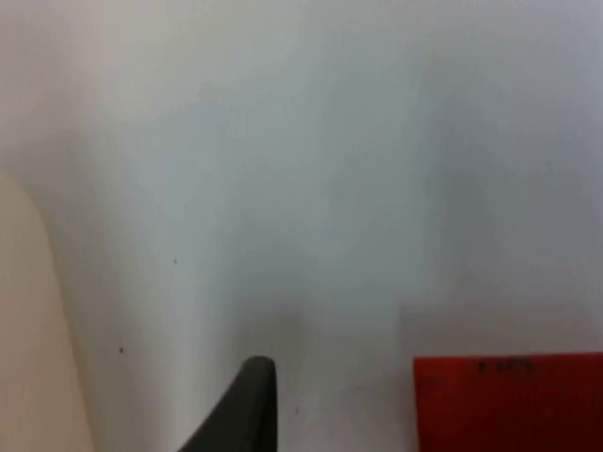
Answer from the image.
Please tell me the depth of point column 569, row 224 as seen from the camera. 0.156 meters
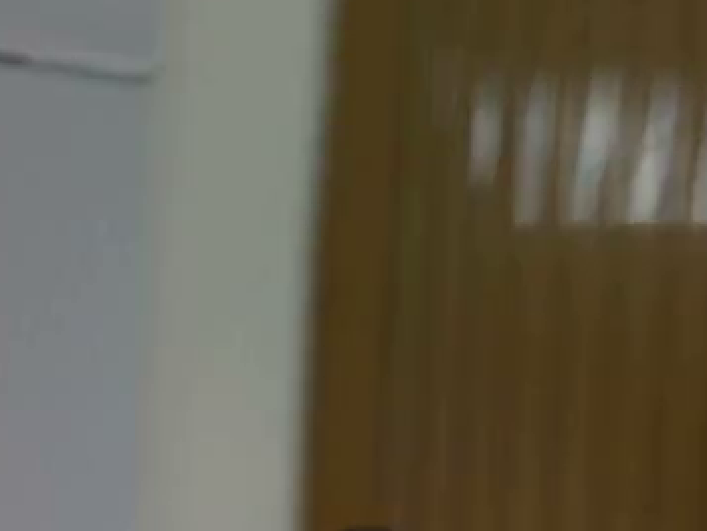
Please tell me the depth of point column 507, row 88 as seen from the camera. 0.484 meters
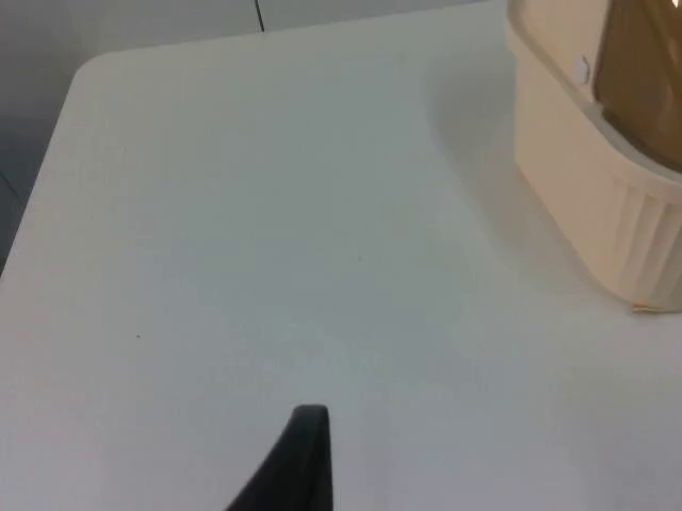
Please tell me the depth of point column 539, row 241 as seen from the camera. 0.494 meters
